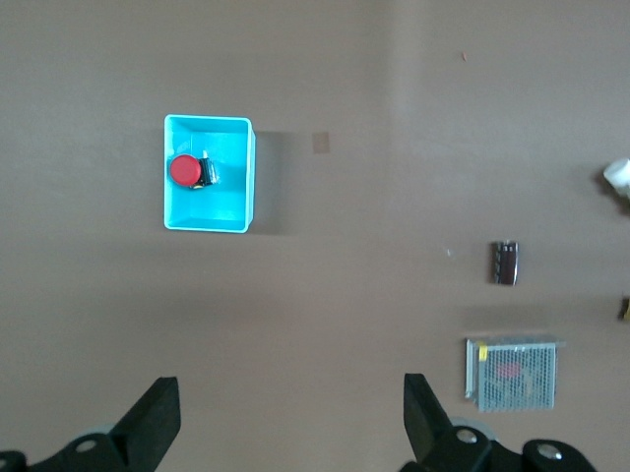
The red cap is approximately 38 millimetres in width.
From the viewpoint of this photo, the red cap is 470 millimetres away.
